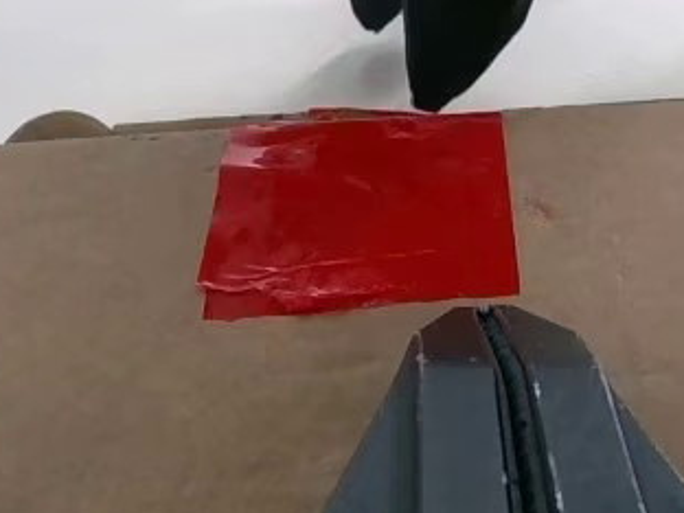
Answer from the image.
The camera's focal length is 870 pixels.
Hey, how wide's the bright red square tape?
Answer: 4.3cm, roughly.
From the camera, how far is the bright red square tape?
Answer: Roughly 12.6cm from the viewpoint.
